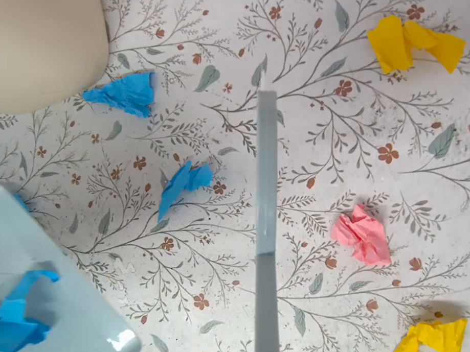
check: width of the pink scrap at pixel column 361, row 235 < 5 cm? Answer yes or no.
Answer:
Yes
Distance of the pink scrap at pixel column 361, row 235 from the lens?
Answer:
Somewhere near 33.3 cm.
